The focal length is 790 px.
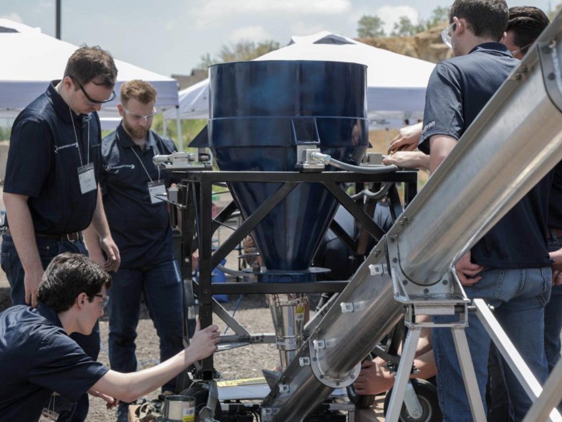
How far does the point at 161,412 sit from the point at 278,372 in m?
0.65

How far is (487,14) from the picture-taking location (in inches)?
113

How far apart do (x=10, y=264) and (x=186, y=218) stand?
2.90ft

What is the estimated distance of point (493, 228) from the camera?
2.79 meters

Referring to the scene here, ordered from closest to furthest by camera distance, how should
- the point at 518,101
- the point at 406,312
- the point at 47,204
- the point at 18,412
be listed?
the point at 518,101 → the point at 406,312 → the point at 18,412 → the point at 47,204

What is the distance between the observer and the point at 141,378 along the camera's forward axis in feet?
9.91

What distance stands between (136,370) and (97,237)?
3.89 feet

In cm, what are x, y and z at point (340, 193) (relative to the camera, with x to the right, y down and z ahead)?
(24, -7, 317)

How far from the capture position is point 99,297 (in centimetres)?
316

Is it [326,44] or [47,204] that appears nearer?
[47,204]

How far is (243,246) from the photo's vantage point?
850 cm

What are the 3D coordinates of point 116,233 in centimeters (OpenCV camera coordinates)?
(-105, 15, 503)

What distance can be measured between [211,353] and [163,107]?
7.56 m

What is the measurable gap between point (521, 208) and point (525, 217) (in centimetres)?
4

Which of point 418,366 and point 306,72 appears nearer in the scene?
point 306,72

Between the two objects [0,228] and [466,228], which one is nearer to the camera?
[466,228]

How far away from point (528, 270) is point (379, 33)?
174ft

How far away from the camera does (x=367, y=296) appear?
2.76 meters

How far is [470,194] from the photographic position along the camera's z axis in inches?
78.2

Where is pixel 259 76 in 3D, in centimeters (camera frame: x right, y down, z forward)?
(-9, -55, 322)

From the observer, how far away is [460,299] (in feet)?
7.48

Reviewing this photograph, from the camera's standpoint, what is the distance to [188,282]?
12.5ft

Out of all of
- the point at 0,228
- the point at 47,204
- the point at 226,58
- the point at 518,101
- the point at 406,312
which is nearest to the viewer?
the point at 518,101
